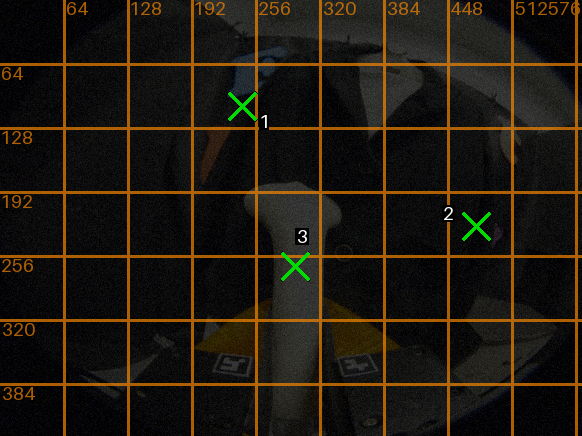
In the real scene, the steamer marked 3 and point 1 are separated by 84.0 cm, point to point.
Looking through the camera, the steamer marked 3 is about 13.1 cm away.
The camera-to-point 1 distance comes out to 72.5 cm.
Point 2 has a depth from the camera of 23.5 cm.
